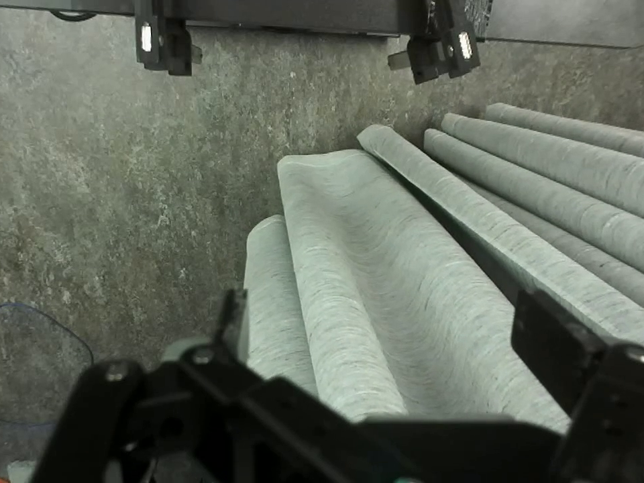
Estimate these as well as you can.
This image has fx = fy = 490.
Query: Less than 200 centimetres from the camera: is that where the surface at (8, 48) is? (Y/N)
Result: Y
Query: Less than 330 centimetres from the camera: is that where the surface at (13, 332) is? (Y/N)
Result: Y
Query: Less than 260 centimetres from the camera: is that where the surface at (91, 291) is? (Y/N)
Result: Y
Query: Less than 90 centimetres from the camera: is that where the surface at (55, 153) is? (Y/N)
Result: N
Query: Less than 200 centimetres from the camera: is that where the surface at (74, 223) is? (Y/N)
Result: Y
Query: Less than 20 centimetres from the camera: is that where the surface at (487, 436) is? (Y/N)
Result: Y
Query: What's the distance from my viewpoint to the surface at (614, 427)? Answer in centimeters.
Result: 9 centimetres
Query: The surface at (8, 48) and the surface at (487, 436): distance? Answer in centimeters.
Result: 143 centimetres
